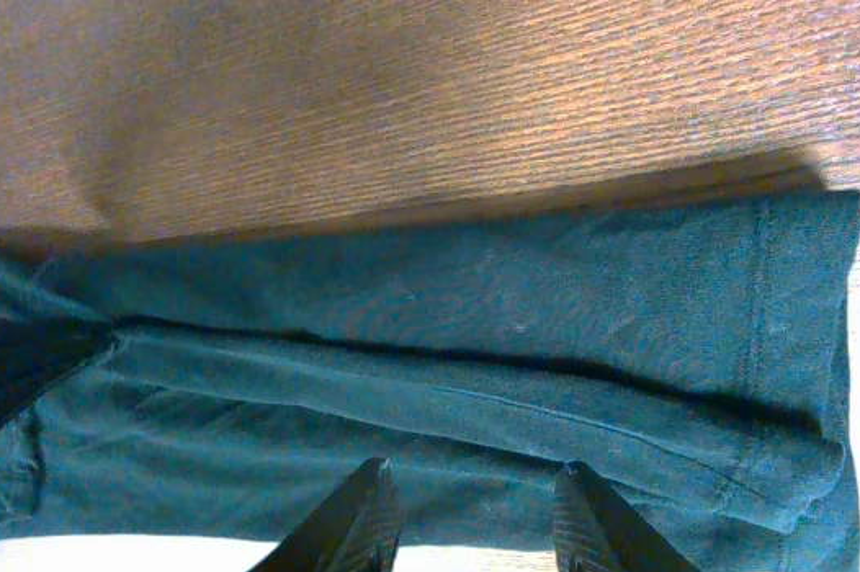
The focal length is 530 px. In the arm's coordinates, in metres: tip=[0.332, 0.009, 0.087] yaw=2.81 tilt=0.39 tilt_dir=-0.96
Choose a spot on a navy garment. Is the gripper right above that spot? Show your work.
Navy garment: at (617, 340)
Spot straight below the gripper: (559, 346)
Error right in the image: about 0.019 m
Error up in the image: about 0.004 m
Image right, in the arm's axes = (cos(yaw), sin(yaw)) = (cos(2.81), sin(2.81)) = (-0.946, 0.326)
Image up, in the arm's axes = (-sin(yaw), cos(yaw)) = (-0.326, -0.946)
Move = error right * image right + error up * image up = 0.019 * (-0.946, 0.326) + 0.004 * (-0.326, -0.946) = (-0.019, 0.002) m
Goal = tip + move = (0.332, 0.009) + (-0.019, 0.002) = (0.313, 0.011) m
Length of the move = sqrt((-0.019)^2 + 0.002^2) = 0.019 m
Lined up (within 0.02 m)? 0.019 < 0.02, so yes
